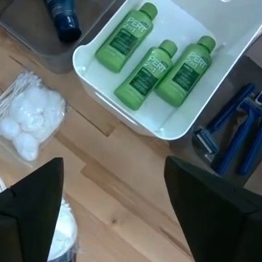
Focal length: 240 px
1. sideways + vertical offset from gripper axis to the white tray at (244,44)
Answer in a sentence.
Relative to where the gripper currently aims, the white tray at (244,44) lies 15.1 centimetres right and 5.3 centimetres up.
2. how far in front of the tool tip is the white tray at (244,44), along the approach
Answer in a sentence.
The along-axis distance from the fingertips to the white tray at (244,44) works out to 18.0 centimetres.
